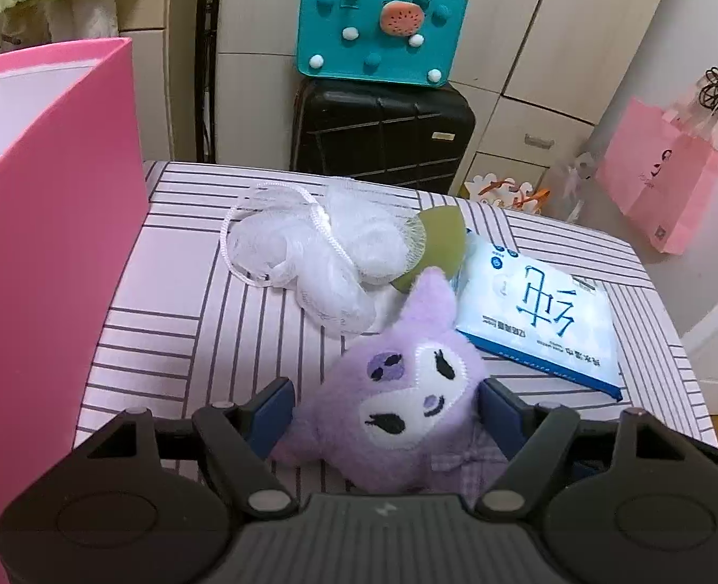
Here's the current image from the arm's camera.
<question>How far are the spot at pixel 638,207 and the spot at pixel 125,332 from each other? Report lengths in metres. Roughly is fine.</question>
<answer>Estimated: 0.96 m.</answer>
<question>How far are the spot at pixel 295,435 and the spot at pixel 485,113 from each other? Report lengths in metres. Roughly is fine.</question>
<answer>Estimated: 1.02 m.</answer>
<question>How far are the spot at pixel 286,269 and the spot at pixel 416,444 from each other? Report lengths in metres. Roughly is fine.</question>
<answer>Estimated: 0.09 m.</answer>
<question>Tell me the distance between the camera and the spot at pixel 666,369. Report lengths in metres. Roughly is fine.</question>
<answer>Approximately 0.23 m.</answer>
<question>Camera distance of the spot at pixel 125,332? Report lengths in metres. Roughly is fine.</question>
<answer>I'd say 0.17 m.</answer>
